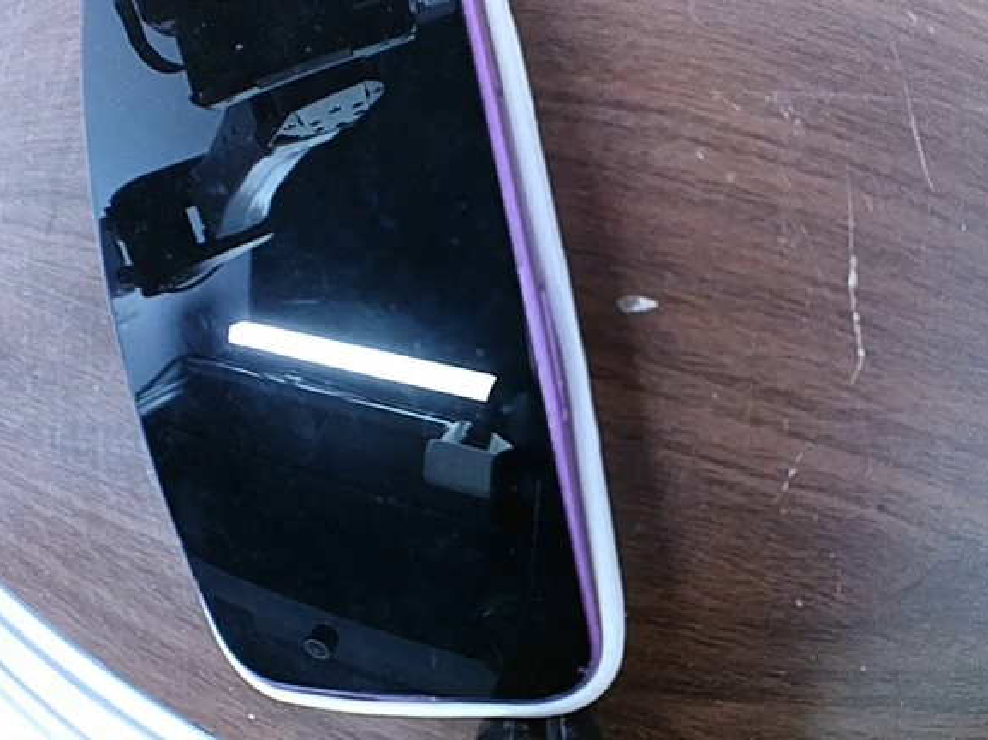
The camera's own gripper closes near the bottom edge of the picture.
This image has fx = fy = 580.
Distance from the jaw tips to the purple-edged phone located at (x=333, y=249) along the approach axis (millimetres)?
Approximately 15 millimetres.
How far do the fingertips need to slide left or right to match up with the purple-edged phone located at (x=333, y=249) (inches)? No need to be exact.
1 inch to the left.
